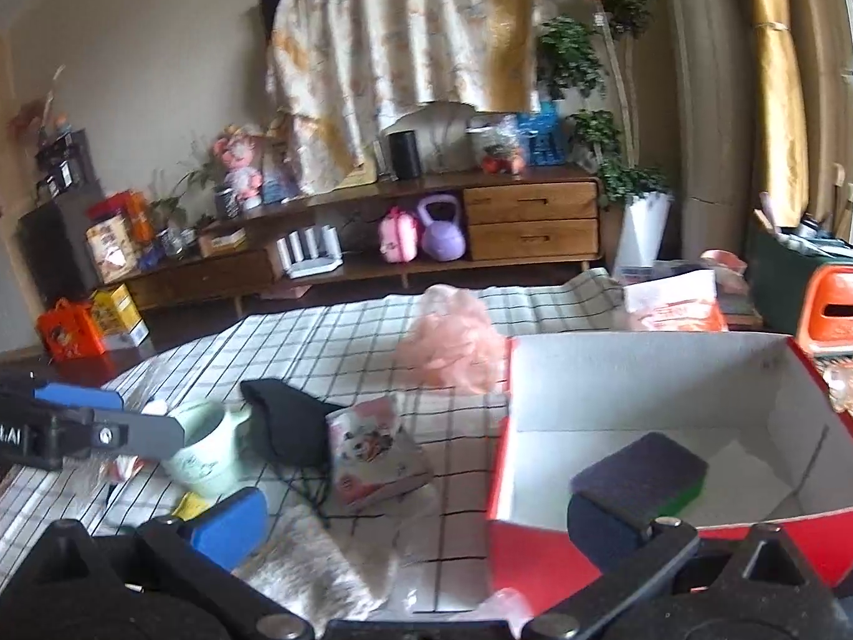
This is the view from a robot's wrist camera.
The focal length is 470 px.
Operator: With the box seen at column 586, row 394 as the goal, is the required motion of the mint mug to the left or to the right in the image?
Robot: Right.
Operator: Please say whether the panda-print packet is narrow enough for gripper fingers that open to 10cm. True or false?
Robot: True.
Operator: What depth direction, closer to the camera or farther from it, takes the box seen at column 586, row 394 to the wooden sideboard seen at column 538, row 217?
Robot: Farther.
